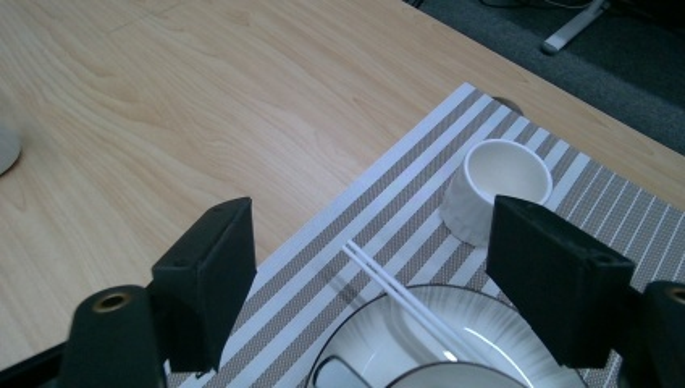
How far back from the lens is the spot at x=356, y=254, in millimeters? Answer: 249
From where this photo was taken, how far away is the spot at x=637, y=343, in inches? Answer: 2.4
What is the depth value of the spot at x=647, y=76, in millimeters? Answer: 1433
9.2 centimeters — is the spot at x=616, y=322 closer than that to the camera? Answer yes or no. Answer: Yes.
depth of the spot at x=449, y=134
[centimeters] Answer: 35.4
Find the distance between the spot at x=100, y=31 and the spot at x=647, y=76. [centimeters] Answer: 186.9
